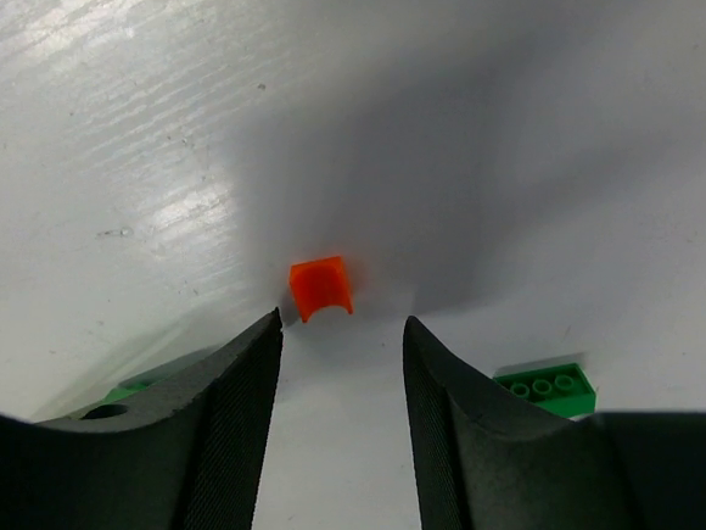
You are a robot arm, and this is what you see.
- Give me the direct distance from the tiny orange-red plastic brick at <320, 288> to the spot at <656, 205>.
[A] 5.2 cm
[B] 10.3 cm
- [B]
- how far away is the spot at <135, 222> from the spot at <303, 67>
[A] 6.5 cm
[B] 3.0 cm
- [A]
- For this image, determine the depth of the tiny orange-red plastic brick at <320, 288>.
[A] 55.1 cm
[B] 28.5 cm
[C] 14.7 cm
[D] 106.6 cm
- [C]
